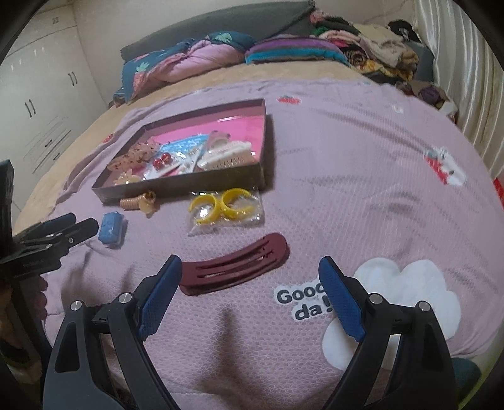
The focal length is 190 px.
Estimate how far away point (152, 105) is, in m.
0.574
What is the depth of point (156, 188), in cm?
23.9
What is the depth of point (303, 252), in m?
0.165
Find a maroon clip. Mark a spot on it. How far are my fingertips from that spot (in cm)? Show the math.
Where the fingertips would meet: at (251, 260), depth ≈ 12.9 cm
Maroon clip: at (234, 268), depth ≈ 16.7 cm
Forward = object depth - fingertip depth = 16.7 - 12.9 = 3.8 cm
Right of the fingertips ≈ -1.5 cm
Down from the fingertips ≈ 1.8 cm
Straight-line distance = √(forward² + right² + down²) = √(3.8² + (-1.5)² + 1.8²) = 4.5 cm
